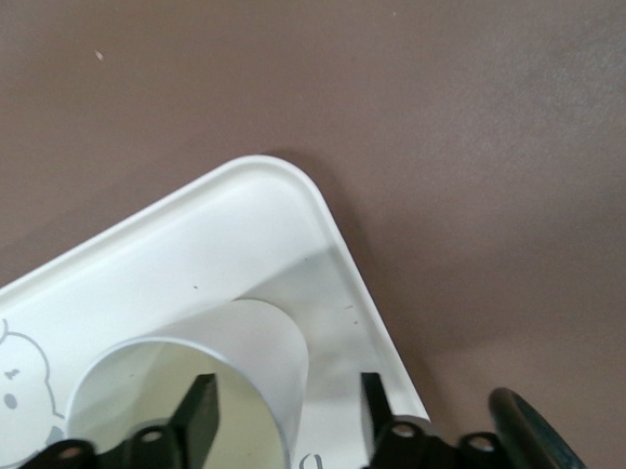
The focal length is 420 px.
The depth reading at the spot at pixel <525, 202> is 18.4 cm.
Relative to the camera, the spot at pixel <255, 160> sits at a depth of 19.6 cm.
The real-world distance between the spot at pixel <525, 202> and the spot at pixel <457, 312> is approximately 5.8 cm.
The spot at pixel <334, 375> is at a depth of 20.5 cm.
